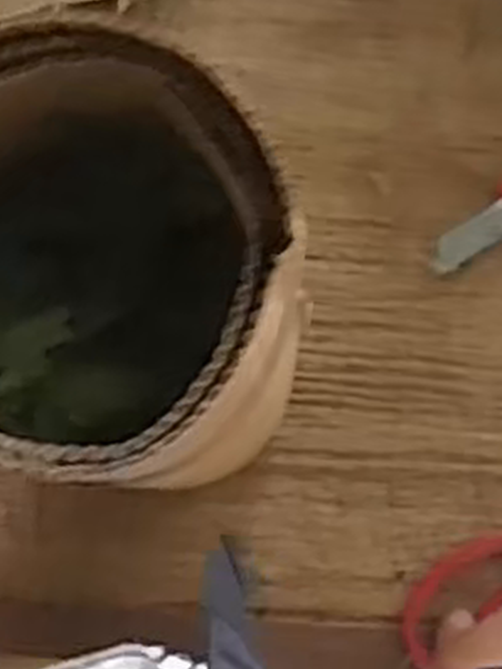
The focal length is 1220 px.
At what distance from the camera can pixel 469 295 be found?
0.685 m

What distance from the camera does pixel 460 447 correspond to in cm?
68.5

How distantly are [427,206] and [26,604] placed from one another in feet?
1.041

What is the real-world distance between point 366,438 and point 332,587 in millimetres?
85

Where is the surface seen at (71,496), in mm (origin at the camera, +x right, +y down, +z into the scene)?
(-100, 91, 701)

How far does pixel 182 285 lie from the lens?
436 mm

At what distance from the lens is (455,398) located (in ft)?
2.244

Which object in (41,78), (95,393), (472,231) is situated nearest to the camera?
(41,78)

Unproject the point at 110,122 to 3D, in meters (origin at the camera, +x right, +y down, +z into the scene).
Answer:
(-0.049, -0.075, 0.434)

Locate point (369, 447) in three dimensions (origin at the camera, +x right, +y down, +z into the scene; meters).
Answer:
(0.067, 0.064, 0.688)

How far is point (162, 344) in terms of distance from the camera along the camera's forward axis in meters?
0.439

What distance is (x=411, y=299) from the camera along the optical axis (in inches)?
27.07

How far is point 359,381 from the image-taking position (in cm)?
68.4

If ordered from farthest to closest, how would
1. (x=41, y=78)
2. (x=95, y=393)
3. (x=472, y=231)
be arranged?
(x=472, y=231) → (x=95, y=393) → (x=41, y=78)

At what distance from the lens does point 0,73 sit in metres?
0.378

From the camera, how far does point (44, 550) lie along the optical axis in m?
0.699

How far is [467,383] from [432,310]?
0.045 m

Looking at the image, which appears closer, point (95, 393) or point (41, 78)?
point (41, 78)

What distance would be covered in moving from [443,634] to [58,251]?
329 mm

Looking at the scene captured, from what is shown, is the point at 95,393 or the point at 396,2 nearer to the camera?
the point at 95,393

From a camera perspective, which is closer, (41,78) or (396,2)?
(41,78)

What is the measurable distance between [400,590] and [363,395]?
11.4 centimetres

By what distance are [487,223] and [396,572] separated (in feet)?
0.672
